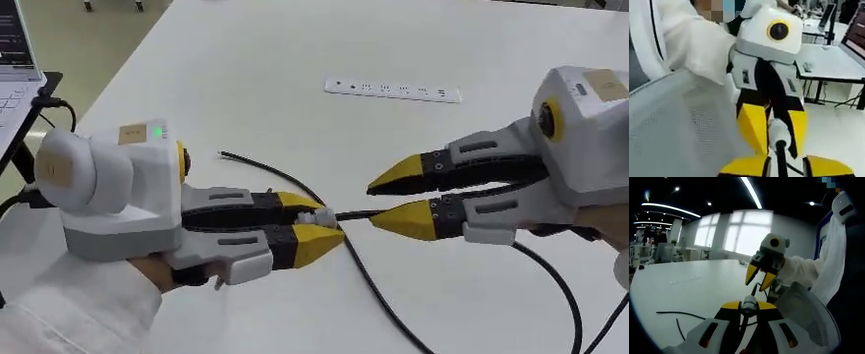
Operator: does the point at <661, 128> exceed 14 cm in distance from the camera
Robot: yes
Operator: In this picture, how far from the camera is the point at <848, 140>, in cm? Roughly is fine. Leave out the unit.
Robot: 46
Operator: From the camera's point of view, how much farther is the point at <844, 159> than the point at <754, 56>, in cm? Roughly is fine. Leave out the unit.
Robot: 18
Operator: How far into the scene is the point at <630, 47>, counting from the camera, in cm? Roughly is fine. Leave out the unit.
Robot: 23
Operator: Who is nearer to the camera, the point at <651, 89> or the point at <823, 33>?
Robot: point at <651, 89>
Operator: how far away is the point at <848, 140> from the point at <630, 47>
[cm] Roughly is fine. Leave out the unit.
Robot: 53
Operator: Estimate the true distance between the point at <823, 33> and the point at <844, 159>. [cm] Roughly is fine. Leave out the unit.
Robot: 113
